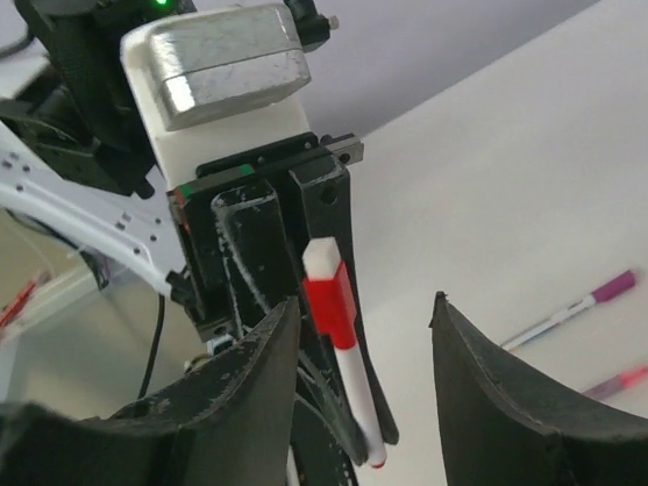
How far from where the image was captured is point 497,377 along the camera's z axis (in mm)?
86

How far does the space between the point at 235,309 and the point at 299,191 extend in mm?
65

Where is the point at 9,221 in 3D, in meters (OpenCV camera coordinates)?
(-0.487, -0.033, 0.827)

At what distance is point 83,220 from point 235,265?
32.3cm

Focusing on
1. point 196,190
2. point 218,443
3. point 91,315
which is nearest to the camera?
point 218,443

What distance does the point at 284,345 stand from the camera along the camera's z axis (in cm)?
11.8

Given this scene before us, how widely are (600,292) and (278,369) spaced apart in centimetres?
40.7

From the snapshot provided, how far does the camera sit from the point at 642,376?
1.224 ft

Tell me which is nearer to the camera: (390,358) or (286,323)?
(286,323)

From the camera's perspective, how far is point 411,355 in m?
0.489

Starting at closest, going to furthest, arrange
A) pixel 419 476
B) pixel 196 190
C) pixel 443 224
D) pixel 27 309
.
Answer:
pixel 196 190, pixel 419 476, pixel 443 224, pixel 27 309

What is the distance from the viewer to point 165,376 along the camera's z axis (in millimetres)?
636

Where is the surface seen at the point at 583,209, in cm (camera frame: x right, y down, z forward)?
(26.5, -3.4, 49.0)

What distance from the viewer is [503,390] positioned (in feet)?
0.264

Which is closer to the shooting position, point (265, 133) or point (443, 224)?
point (265, 133)

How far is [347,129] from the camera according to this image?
31.61 inches

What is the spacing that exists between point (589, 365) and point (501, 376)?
1.229ft

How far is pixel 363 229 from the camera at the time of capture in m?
0.625

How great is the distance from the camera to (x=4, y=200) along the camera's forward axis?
466 millimetres

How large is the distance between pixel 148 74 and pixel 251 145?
0.046 m

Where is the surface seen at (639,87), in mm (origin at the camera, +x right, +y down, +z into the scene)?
(364, -180, 548)

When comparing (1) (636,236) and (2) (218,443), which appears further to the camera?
(1) (636,236)

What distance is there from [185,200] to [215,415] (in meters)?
0.119
